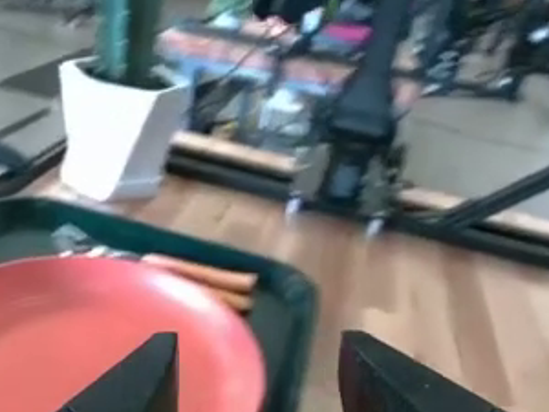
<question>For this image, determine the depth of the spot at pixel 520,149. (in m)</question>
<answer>3.69</answer>
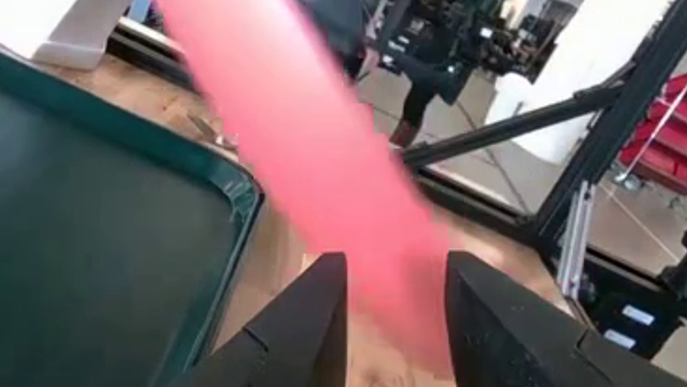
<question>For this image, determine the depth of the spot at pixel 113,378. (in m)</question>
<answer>0.31</answer>
